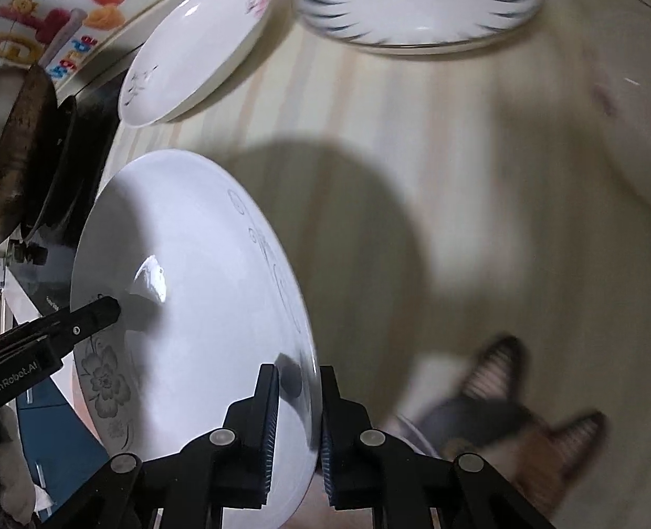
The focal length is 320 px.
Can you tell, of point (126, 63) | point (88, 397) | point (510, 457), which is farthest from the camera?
point (126, 63)

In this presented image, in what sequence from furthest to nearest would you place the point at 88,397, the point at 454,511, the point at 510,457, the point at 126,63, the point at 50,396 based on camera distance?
1. the point at 50,396
2. the point at 126,63
3. the point at 88,397
4. the point at 510,457
5. the point at 454,511

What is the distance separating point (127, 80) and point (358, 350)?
395 mm

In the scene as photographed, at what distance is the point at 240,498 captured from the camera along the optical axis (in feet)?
0.199

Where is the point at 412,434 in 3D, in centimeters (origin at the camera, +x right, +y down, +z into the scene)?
(4.7, 8.7, 15.1)

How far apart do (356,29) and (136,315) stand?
253 millimetres

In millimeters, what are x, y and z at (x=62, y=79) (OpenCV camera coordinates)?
(-542, -421, 445)

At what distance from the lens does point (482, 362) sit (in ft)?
0.468

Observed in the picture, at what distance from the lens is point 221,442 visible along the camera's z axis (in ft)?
0.231

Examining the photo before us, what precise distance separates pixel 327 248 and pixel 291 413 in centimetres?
9.7

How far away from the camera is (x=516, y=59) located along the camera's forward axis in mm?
147

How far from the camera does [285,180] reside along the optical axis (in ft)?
0.670

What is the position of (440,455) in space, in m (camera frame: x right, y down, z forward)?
(0.063, 0.097, 0.143)

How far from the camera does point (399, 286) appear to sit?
166 mm

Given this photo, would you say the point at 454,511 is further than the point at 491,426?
No

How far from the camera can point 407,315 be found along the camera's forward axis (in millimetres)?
162

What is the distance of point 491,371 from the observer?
14.0cm

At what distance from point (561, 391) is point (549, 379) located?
10 millimetres

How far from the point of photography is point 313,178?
195 mm

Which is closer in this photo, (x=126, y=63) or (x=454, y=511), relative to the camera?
(x=454, y=511)

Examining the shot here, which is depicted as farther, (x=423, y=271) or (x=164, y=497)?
(x=423, y=271)

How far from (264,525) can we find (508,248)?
0.546 feet

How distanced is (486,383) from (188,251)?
0.545ft
